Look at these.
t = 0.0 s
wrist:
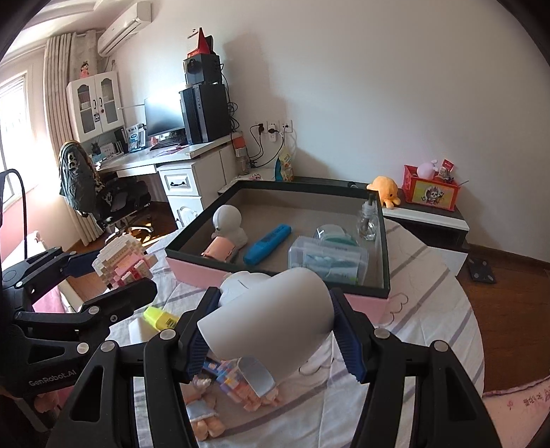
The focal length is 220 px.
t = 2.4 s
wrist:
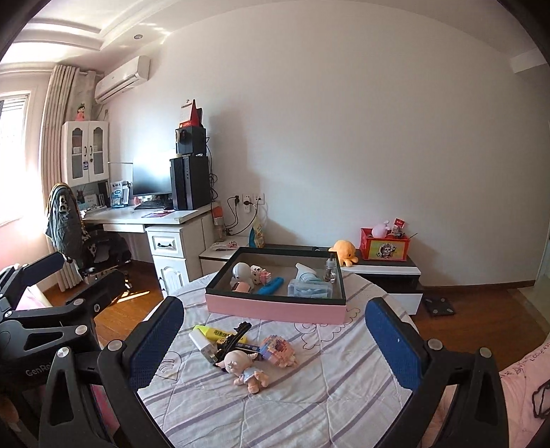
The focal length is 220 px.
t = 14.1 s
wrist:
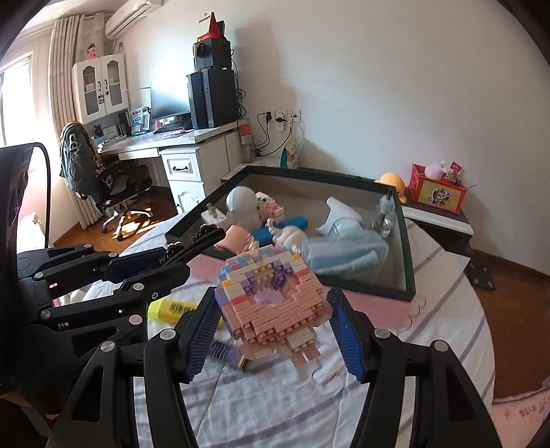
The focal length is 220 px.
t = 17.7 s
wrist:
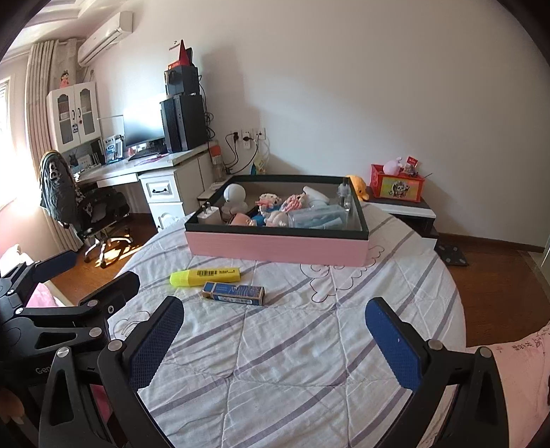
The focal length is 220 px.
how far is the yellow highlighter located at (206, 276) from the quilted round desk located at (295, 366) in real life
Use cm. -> Between the quilted round desk located at (295, 366) and the yellow highlighter located at (206, 276), the distance is 17.0 centimetres.
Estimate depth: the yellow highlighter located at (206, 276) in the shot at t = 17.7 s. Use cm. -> The photo places the yellow highlighter located at (206, 276) in the shot at t = 17.7 s at a depth of 28.4 centimetres.
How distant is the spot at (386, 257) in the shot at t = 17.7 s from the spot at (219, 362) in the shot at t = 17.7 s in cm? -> The vector from the spot at (219, 362) in the shot at t = 17.7 s to the spot at (386, 257) in the shot at t = 17.7 s has a length of 28.0 centimetres.
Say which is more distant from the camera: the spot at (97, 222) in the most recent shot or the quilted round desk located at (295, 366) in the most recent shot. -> Of the spot at (97, 222) in the most recent shot and the quilted round desk located at (295, 366) in the most recent shot, the camera is farther from the spot at (97, 222) in the most recent shot.
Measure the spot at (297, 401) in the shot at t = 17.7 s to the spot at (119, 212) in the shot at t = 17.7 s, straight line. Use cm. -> A straight line from the spot at (297, 401) in the shot at t = 17.7 s to the spot at (119, 212) in the shot at t = 17.7 s would be 193.2 centimetres long.
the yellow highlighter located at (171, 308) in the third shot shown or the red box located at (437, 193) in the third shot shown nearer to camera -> In the comparison between the yellow highlighter located at (171, 308) in the third shot shown and the red box located at (437, 193) in the third shot shown, the closer to the camera is the yellow highlighter.
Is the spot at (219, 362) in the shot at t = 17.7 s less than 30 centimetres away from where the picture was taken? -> yes
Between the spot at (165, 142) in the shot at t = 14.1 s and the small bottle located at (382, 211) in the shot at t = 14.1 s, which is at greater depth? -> Seen from the camera, of the spot at (165, 142) in the shot at t = 14.1 s and the small bottle located at (382, 211) in the shot at t = 14.1 s the further one is the spot at (165, 142) in the shot at t = 14.1 s.
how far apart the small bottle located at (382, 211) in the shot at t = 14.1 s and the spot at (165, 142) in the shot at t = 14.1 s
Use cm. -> The straight-line distance between the small bottle located at (382, 211) in the shot at t = 14.1 s and the spot at (165, 142) in the shot at t = 14.1 s is 119.9 centimetres.
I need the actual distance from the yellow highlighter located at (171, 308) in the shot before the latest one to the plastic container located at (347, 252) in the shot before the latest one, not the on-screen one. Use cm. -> distance from the yellow highlighter located at (171, 308) in the shot before the latest one to the plastic container located at (347, 252) in the shot before the latest one is roughly 19.6 centimetres
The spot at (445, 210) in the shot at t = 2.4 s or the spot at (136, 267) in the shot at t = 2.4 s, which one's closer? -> Checking the spot at (136, 267) in the shot at t = 2.4 s against the spot at (445, 210) in the shot at t = 2.4 s, the one with less depth is the spot at (445, 210) in the shot at t = 2.4 s.
